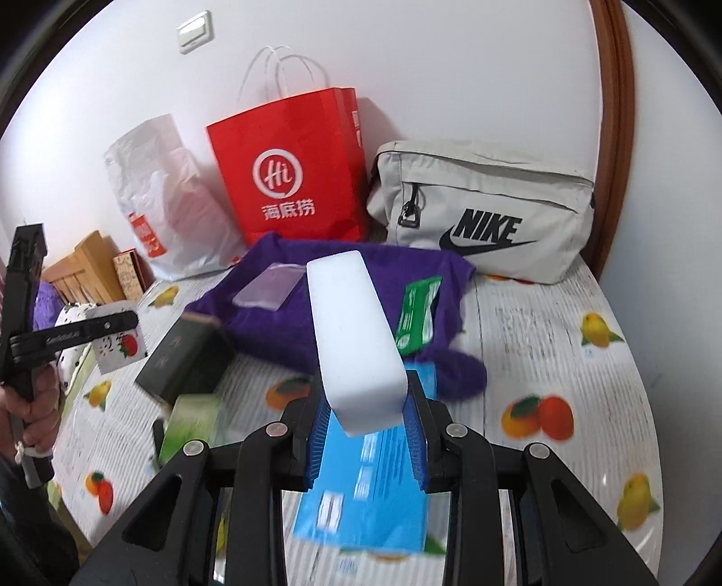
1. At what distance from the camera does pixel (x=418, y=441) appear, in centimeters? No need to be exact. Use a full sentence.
From the viewpoint of this photo, pixel (x=418, y=441) is 7 cm away.
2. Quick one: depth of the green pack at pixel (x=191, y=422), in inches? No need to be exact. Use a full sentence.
The estimated depth of the green pack at pixel (x=191, y=422) from the camera is 8 in.
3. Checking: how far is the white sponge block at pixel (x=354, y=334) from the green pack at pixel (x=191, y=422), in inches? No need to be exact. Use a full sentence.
The vector from the white sponge block at pixel (x=354, y=334) to the green pack at pixel (x=191, y=422) has a length of 8 in.
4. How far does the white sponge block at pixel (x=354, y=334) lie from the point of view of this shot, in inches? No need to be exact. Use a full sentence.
The white sponge block at pixel (x=354, y=334) has a depth from the camera of 4 in.
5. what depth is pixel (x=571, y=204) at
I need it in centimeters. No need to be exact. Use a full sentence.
Pixel (x=571, y=204) appears at a camera distance of 30 cm.
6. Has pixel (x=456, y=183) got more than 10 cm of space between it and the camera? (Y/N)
Y
